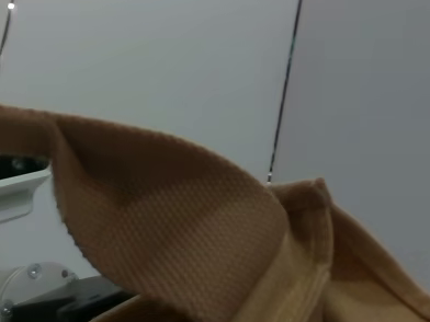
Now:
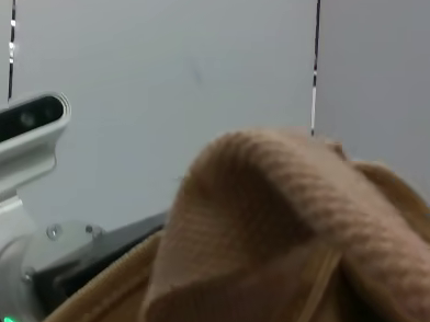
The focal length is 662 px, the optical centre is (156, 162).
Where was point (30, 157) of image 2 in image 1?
[13, 200]
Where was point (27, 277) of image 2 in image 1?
[6, 310]
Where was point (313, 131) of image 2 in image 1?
hidden
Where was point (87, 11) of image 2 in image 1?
[65, 76]
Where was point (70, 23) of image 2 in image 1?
[47, 84]
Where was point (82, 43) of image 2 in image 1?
[55, 105]
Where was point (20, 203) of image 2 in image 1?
out of view
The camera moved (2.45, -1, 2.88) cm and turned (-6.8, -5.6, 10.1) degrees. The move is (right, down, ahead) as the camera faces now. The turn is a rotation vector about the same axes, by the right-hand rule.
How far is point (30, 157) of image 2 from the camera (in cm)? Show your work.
In image 1: (13, 200)
Lens distortion: small
Without the rotation = (13, 200) rotated by (6.8, 5.6, -10.1) degrees = (81, 140)
Shift in x = 81 − 30 = 51 px
Pixels from centre = 81 − 156 = -75 px
Depth = (focal length × move right − pixels from centre × move ahead) / shift = (662 × 2.45 − (-75) × 2.88) / 51 = (1621.9 − (-216)) / 51 = 1837.9 / 51 = 36.0 cm
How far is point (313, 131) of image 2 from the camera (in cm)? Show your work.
In image 1: hidden, so can't triangulate
Estimated depth ≈ 92.0 cm
